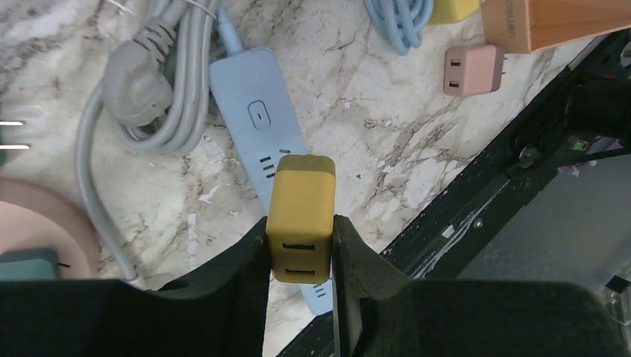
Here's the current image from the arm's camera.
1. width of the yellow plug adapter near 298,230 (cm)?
2.5 cm
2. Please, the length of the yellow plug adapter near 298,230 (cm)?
5.6 cm
